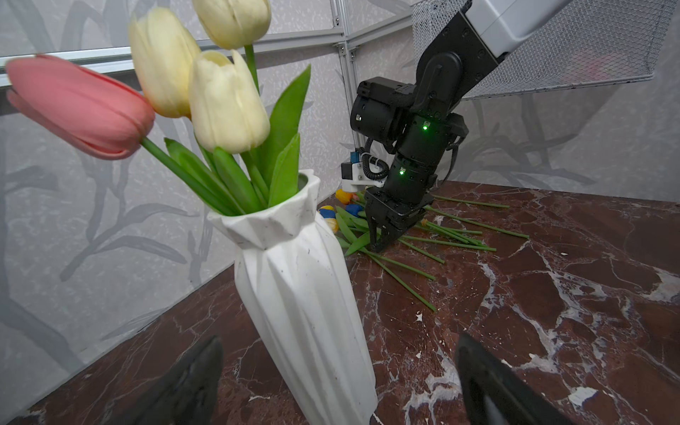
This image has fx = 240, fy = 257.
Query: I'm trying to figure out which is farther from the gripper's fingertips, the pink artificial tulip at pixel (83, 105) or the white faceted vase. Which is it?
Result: pink artificial tulip
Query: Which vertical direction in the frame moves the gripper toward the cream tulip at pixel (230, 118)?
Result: up
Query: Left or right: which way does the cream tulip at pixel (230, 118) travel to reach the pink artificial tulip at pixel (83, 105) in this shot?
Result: left
